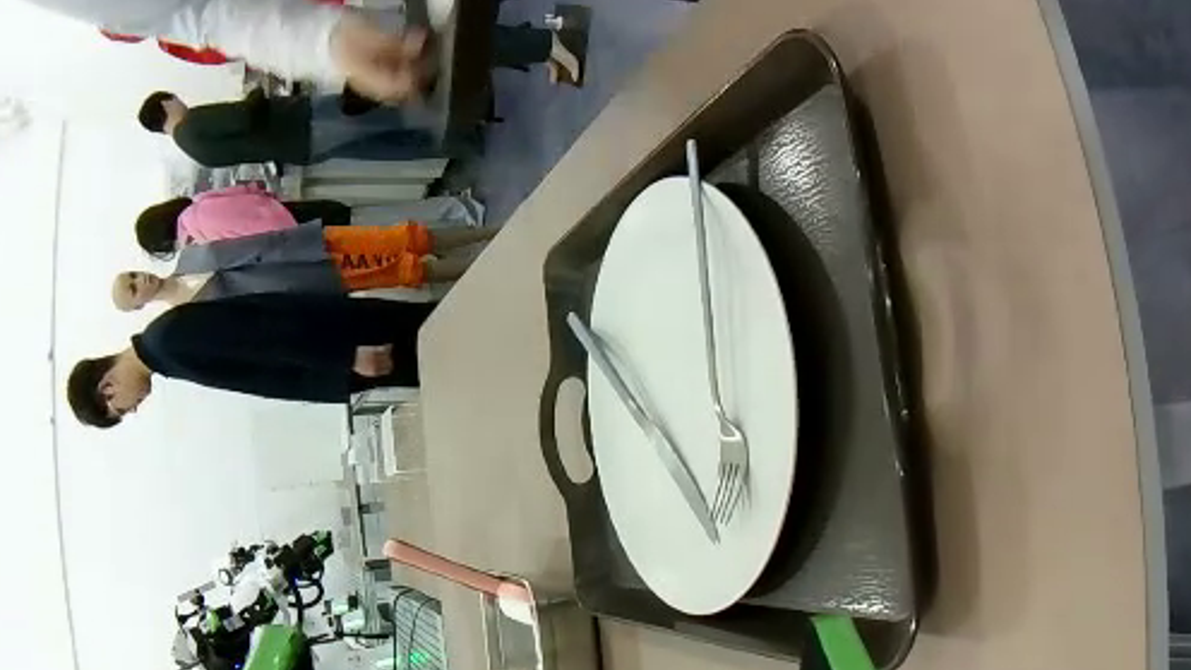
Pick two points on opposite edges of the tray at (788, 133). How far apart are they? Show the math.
Real size ≈ 29.7 cm
Edge pixels: (684, 125), (761, 650)
Size in the image = √((761 - 684)² + (650 - 125)²) = 531 px
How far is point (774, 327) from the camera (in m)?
0.414
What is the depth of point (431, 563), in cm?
74.7
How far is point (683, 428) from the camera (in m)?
0.528
